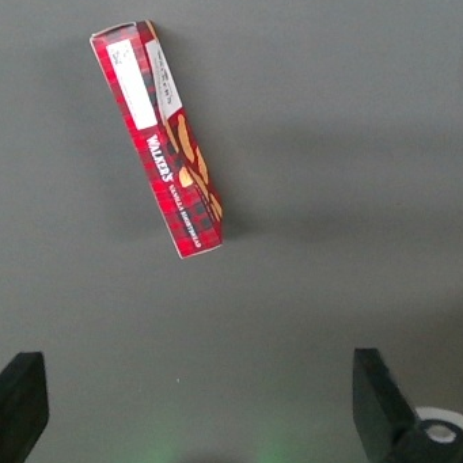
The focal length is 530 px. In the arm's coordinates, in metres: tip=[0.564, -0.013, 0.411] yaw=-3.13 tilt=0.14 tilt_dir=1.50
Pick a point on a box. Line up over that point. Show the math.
Box: pixel (129, 54)
Going straight down, the gripper lands at: (224, 118)
Offset right in the image ~ -0.075 m
Offset up in the image ~ 0.072 m
Image right, in the arm's axes = (cos(yaw), sin(yaw)) = (cos(-3.13), sin(-3.13)) = (-1.000, -0.012)
Image up, in the arm's axes = (-sin(yaw), cos(yaw)) = (0.012, -1.000)
Move = offset right * image right + offset up * image up = -0.075 * (-1.000, -0.012) + 0.072 * (0.012, -1.000) = (0.076, -0.071) m
Goal = tip + move = (0.564, -0.013) + (0.076, -0.071) = (0.640, -0.084) m
Distance to move = sqrt(0.076**2 + (-0.071)**2) = 0.104 m
Already lined up (within 0.02 m)? 0.104 >= 0.02, so no
